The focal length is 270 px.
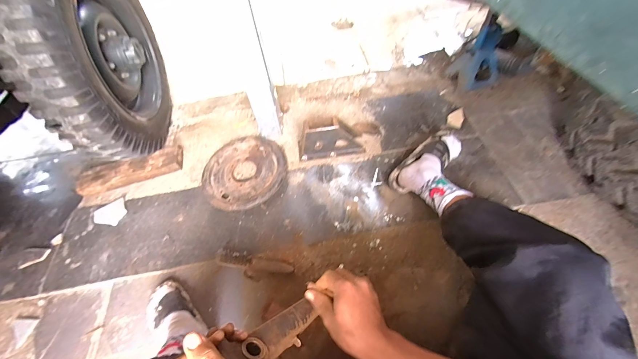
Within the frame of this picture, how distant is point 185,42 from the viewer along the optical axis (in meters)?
1.18

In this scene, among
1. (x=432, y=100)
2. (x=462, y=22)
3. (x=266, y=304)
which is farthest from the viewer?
(x=462, y=22)

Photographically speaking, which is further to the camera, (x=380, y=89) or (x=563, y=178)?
(x=380, y=89)

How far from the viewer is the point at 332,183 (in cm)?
92.0

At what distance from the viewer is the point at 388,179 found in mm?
871

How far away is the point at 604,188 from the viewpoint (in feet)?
2.41

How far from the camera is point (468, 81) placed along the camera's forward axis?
1068 mm

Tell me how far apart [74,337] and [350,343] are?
0.79 meters

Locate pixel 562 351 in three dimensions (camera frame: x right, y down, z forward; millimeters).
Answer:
(330, 233, 370)

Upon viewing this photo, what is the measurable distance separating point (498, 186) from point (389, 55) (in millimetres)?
746

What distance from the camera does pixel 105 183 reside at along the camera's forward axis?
949mm

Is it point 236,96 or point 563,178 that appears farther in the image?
point 236,96

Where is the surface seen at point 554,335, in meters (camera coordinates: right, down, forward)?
(0.328, 0.218, 0.380)

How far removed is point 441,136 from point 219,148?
0.76m

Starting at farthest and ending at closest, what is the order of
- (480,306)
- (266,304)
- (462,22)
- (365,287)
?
(462,22) > (266,304) > (480,306) > (365,287)

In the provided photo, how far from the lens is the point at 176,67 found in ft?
3.88

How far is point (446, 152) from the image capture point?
0.84 meters

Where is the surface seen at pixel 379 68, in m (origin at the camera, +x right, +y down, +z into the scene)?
(0.265, -0.489, 1.205)

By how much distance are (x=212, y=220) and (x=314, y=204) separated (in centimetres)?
33.5

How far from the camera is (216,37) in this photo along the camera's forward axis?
47.70 inches

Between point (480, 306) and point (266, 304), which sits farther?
point (266, 304)

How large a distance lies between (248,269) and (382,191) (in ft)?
1.55

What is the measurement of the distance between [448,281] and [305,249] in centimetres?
39.5
